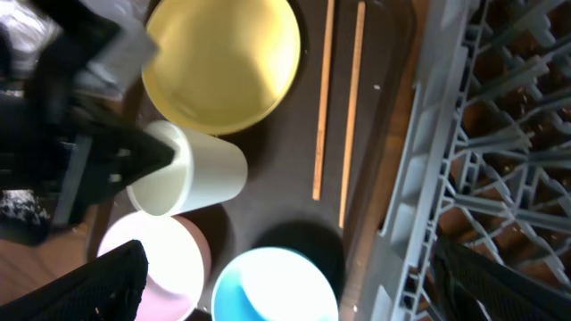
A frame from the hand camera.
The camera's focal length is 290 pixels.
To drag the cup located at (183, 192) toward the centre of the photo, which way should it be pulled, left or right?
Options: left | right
right
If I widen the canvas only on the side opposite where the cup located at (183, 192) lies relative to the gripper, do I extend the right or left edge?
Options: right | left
right
